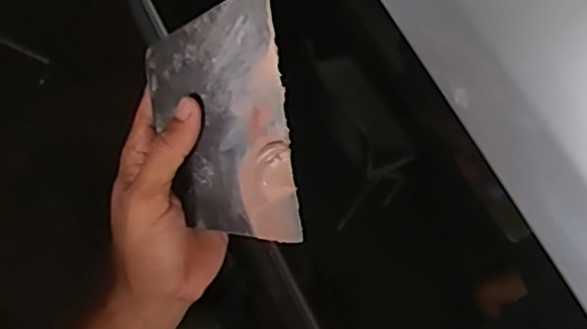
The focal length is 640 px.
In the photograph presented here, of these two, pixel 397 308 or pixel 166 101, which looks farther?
pixel 397 308

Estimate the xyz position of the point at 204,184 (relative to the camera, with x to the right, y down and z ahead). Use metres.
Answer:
(-0.054, 0.012, 0.387)

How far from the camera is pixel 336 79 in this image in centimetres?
201.5

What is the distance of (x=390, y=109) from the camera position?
200.4cm

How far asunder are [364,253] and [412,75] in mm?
620

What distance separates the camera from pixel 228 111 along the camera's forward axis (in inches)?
14.75

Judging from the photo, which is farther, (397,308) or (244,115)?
(397,308)

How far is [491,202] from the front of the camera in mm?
2000

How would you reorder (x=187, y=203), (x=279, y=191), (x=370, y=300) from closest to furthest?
(x=279, y=191), (x=187, y=203), (x=370, y=300)

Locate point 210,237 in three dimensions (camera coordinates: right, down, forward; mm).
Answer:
(-54, 47, 417)

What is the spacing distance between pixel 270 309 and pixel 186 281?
1567mm

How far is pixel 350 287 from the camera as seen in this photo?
2171 mm

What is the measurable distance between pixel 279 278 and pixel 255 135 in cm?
159.6

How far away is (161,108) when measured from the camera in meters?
0.405

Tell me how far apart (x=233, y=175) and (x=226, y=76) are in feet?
0.191

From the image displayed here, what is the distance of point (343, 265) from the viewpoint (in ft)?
7.138

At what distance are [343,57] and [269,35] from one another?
66.02 inches

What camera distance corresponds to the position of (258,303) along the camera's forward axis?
1.931m

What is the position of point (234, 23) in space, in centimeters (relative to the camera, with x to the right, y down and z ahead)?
(-3.4, -8.2, 36.8)

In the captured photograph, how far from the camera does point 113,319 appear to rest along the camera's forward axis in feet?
1.309

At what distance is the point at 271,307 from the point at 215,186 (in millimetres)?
1603

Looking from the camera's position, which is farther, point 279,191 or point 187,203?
point 187,203

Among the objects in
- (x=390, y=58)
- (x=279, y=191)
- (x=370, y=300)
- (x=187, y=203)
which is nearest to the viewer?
(x=279, y=191)
